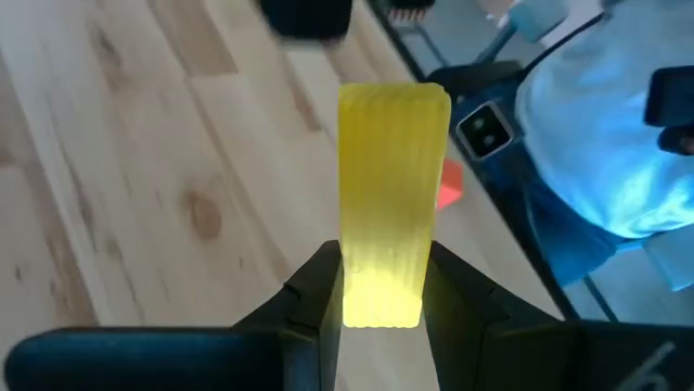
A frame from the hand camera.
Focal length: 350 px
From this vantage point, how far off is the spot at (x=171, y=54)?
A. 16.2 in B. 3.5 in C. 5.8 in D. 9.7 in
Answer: D
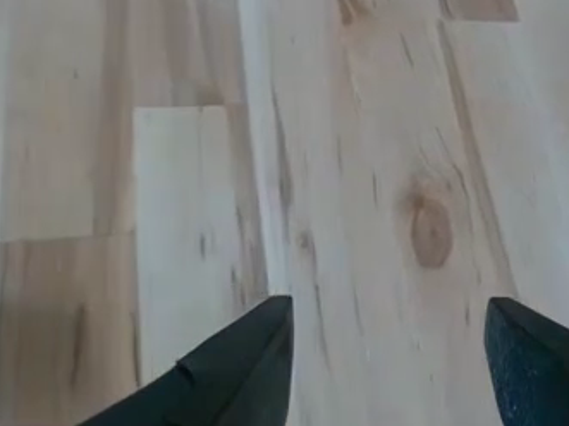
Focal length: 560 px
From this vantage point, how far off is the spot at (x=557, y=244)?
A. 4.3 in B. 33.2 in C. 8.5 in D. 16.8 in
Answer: C
